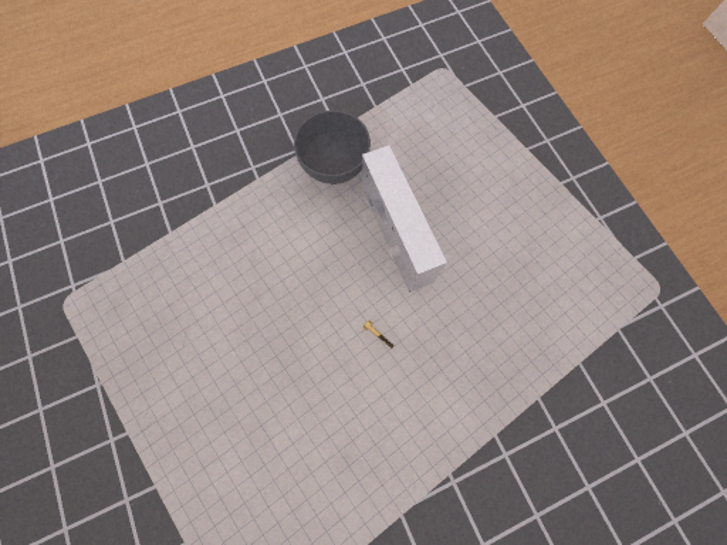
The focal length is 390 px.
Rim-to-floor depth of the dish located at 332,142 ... 2.3 cm
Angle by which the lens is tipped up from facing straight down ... 17°
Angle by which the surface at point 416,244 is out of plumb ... 90°
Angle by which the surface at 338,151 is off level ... 0°
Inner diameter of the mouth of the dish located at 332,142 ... 6.7 cm
